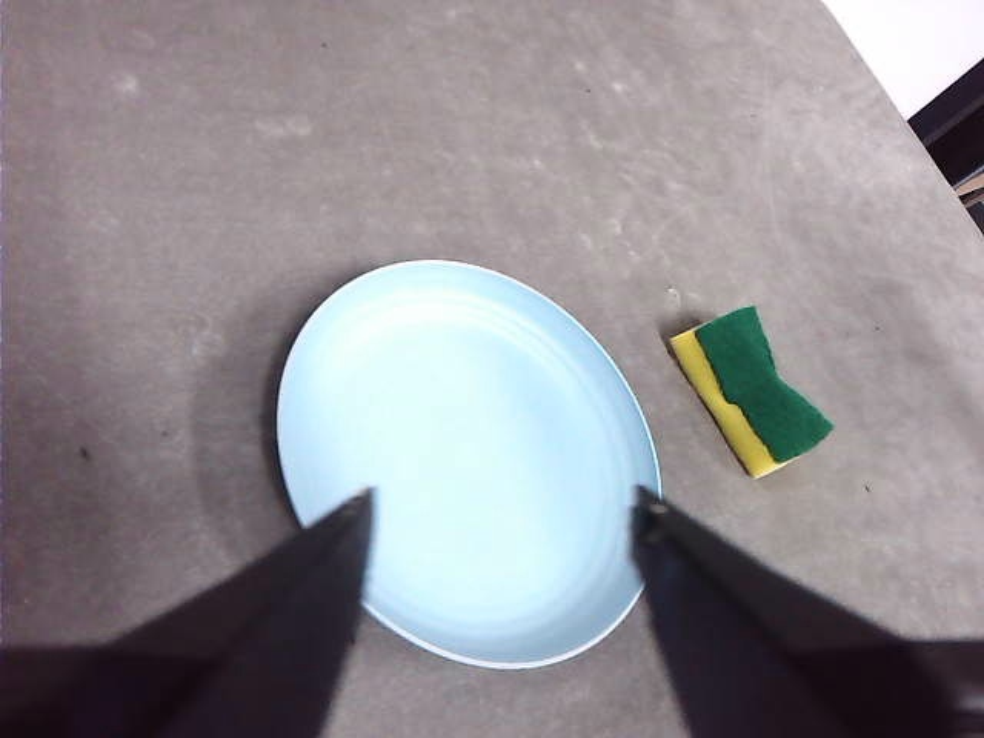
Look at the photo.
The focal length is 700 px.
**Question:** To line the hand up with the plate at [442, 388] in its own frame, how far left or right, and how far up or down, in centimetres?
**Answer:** Move 3.1 cm to the left and 6.1 cm down.

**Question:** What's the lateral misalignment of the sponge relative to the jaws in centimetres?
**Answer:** That's 16.7 cm to the right.

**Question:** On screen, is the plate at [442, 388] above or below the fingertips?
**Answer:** In the image, the plate at [442, 388] is above the fingertips.

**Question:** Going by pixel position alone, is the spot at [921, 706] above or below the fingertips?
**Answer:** In the photo, the spot at [921, 706] is below the fingertips.

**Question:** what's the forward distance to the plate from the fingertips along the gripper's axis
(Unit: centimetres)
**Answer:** Approximately 21.3 cm.

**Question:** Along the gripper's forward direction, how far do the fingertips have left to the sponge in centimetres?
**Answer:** Approx. 28.3 cm.

